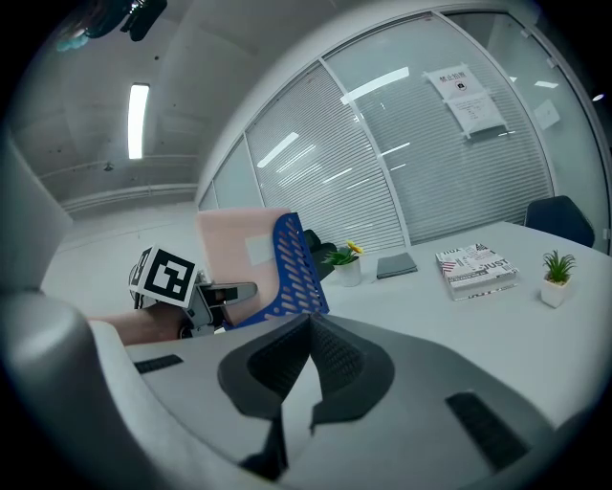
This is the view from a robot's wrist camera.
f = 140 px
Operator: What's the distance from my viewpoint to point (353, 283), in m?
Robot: 0.526 m.
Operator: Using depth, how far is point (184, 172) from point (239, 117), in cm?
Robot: 221.7 cm.
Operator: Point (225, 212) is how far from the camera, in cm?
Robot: 25.4 cm.
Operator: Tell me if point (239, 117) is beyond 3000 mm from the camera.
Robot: No.
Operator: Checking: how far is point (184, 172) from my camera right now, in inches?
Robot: 96.9 in.
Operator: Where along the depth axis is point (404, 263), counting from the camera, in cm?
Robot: 51.2 cm.
